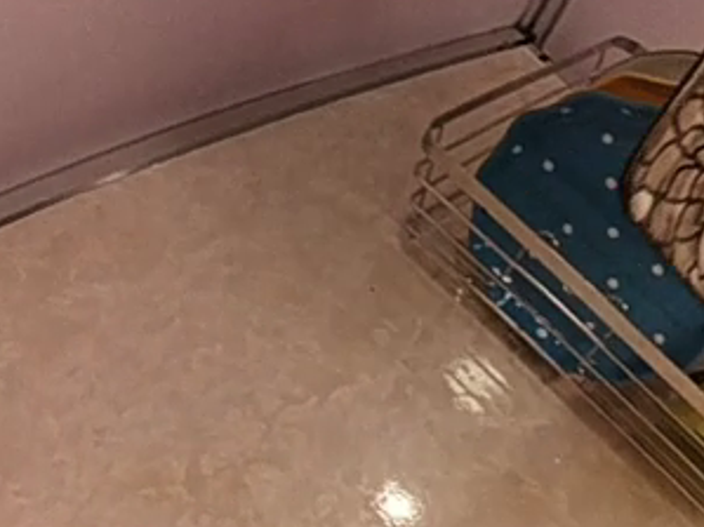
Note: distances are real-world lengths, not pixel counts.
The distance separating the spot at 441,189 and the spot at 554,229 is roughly 5.6 in.
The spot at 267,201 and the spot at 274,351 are 5.1 in apart.
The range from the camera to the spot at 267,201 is 23.9 in.
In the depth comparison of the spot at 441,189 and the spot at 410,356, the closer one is the spot at 410,356.
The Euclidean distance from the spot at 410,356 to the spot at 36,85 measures 12.2 in.
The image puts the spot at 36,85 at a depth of 20.3 in.
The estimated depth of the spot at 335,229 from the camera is 23.9 in.
